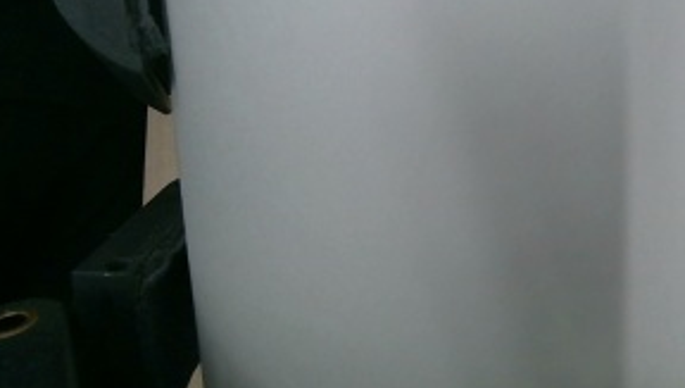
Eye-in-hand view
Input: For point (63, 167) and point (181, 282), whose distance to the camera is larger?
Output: Point (63, 167)
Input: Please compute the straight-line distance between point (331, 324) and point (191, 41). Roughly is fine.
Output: 33 mm
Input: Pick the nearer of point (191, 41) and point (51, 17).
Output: Point (191, 41)
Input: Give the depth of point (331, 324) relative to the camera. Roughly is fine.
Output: 57 mm
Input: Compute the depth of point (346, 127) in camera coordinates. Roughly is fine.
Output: 51 mm
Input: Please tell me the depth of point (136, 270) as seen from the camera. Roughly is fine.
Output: 66 mm
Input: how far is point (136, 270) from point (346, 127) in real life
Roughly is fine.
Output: 34 mm
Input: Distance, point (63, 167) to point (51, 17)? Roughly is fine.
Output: 85 mm
